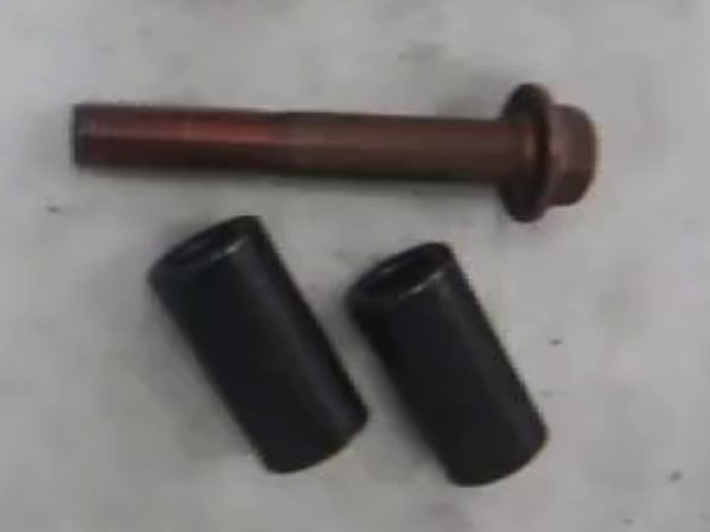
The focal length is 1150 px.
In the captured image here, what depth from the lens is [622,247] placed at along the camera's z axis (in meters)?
0.19

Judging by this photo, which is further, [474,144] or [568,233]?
[568,233]

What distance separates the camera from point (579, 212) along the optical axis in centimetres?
18.5

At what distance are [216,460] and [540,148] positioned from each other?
0.07 m

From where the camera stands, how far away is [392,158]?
162 millimetres

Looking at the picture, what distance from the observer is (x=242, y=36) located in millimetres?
164

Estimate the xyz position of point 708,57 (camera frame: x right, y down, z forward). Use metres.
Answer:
(0.057, -0.033, 0.190)

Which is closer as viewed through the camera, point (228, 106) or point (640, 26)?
point (228, 106)

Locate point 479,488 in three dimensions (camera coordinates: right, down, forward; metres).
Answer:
(0.020, 0.036, 0.185)

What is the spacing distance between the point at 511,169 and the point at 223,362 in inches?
1.97

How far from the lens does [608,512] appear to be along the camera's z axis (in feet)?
0.64

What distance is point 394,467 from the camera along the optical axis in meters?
0.18

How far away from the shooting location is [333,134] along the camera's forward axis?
0.16 meters

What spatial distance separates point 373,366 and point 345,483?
0.02 m

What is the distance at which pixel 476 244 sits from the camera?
180 millimetres

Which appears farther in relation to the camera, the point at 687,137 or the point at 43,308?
the point at 687,137

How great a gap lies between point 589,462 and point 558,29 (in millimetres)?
71

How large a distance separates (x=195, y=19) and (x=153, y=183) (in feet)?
0.08

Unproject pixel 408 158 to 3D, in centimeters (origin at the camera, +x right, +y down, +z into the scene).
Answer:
(0.8, -1.5, 16.2)

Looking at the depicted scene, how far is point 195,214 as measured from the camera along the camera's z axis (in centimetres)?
16.4

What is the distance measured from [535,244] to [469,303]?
0.02m
